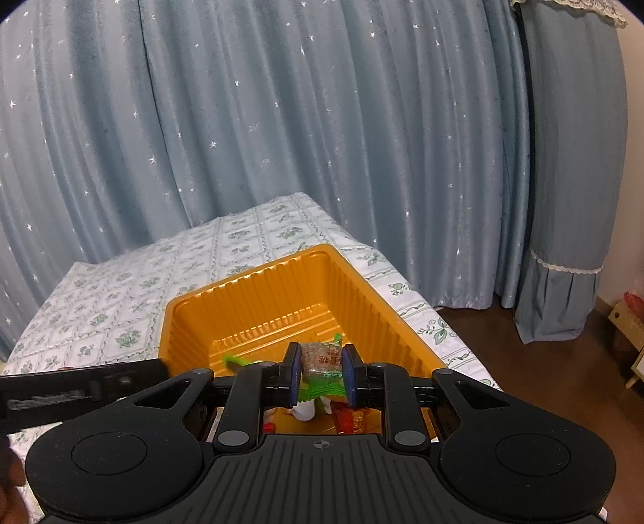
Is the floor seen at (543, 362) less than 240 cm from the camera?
Yes.
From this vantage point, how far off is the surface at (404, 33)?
Approximately 67.2 cm.
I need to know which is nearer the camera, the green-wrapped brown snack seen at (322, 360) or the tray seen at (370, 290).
The green-wrapped brown snack.
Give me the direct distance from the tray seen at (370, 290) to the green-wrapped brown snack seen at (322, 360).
Approximately 14.8 cm.
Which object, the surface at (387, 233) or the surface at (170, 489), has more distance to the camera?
The surface at (387, 233).
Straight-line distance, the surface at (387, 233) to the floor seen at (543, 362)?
Approximately 86.7 cm.
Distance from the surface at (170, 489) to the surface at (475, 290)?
Approximately 141.6 cm.
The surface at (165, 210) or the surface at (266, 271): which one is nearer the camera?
The surface at (266, 271).
